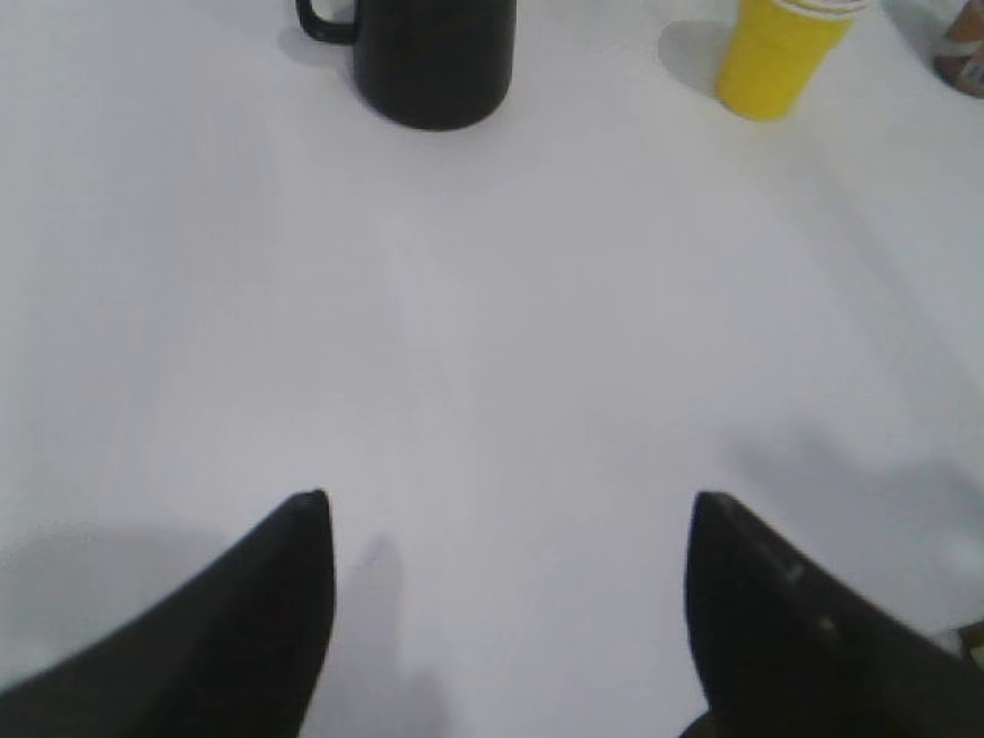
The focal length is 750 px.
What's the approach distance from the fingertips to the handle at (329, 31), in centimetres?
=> 34.5 cm
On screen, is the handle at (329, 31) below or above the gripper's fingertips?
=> above
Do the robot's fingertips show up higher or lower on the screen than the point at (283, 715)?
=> higher
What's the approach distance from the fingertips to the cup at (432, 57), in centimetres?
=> 31.0 cm
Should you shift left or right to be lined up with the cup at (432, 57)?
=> left
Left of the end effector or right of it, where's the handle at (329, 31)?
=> left
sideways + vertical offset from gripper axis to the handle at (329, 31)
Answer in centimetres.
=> left by 9.3 cm; up by 8.2 cm
